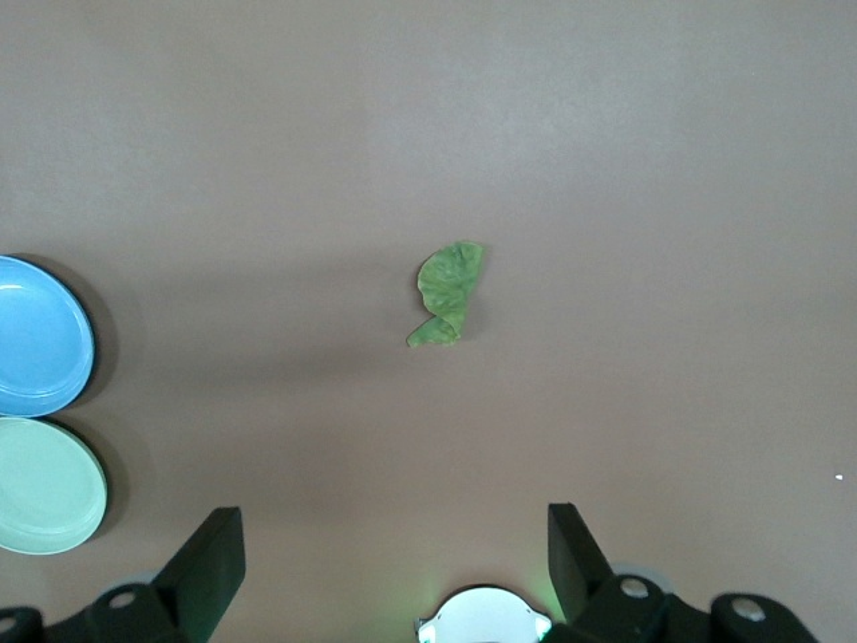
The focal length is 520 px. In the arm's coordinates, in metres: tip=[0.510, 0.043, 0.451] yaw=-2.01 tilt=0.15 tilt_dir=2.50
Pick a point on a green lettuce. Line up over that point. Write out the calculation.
Green lettuce: pixel (447, 277)
Going straight down, the gripper lands at: (429, 275)
Offset right in the image ≈ 0.020 m
Offset up in the image ≈ -0.004 m
Image right, in the arm's axes = (cos(yaw), sin(yaw)) = (cos(-2.01), sin(-2.01)) = (-0.425, -0.905)
Image up, in the arm's axes = (-sin(yaw), cos(yaw)) = (0.905, -0.425)
Move = offset right × image right + offset up × image up = 0.020 × (-0.425, -0.905) + (-0.004) × (0.905, -0.425) = (-0.012, -0.016) m
New position = tip + move = (0.510, 0.043) + (-0.012, -0.016) = (0.498, 0.027) m
Length of the move = √((-0.012)² + (-0.016)²) = 0.02000 m
Lined up before the move (within 0.02 m)? 0.02000 ≥ 0.02, so no
